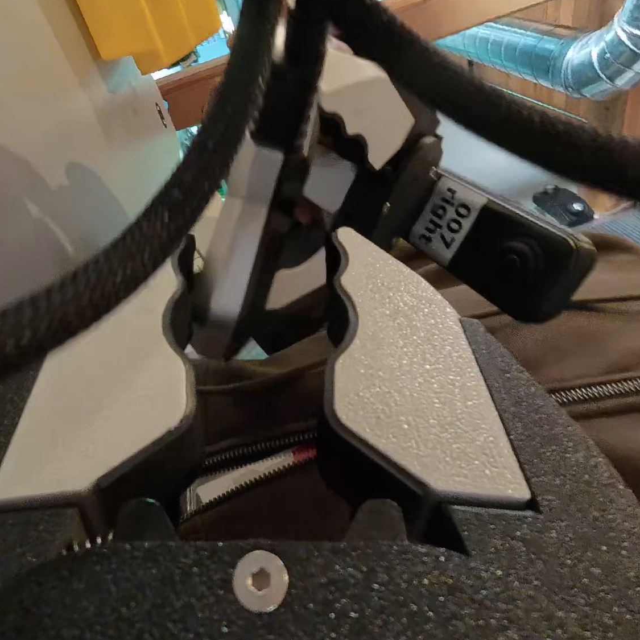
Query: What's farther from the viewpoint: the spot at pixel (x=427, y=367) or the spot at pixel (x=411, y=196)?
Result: the spot at pixel (x=411, y=196)
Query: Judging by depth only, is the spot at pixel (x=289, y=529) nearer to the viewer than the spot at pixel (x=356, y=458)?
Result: no
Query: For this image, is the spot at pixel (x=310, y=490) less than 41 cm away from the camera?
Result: yes
